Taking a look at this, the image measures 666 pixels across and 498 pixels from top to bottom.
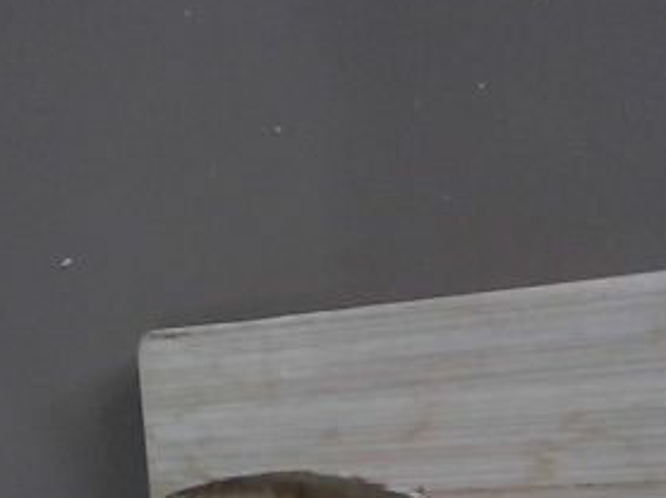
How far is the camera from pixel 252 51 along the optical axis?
0.262 metres

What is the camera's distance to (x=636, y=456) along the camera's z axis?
0.198 m

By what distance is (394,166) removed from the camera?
24.4cm

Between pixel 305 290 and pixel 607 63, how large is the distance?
8.1 cm

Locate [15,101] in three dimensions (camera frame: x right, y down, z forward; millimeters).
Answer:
(-80, -37, 290)

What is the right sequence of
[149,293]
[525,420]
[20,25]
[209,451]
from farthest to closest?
[20,25] → [149,293] → [209,451] → [525,420]

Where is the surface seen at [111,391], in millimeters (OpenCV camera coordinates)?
(-53, 34, 269)

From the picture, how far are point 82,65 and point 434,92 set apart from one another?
0.093 metres

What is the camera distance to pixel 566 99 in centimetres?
22.9

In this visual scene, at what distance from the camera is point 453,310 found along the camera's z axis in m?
0.217

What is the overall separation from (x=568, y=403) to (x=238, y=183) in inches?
3.81

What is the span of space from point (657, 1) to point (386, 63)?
5.9 centimetres

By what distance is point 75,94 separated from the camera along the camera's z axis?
0.282m

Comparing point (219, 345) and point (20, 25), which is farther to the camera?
point (20, 25)

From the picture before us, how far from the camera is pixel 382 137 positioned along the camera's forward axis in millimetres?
246

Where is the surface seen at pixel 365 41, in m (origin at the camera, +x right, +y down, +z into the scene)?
(0.007, -0.045, 0.250)

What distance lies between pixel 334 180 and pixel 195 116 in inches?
1.57

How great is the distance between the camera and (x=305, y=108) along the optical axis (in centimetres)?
25.5

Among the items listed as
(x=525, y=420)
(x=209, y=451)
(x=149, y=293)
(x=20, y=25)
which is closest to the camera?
(x=525, y=420)

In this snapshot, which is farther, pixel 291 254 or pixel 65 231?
pixel 65 231

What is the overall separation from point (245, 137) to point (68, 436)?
0.085 m

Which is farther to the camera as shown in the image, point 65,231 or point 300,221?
point 65,231

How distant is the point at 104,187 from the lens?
0.275 m
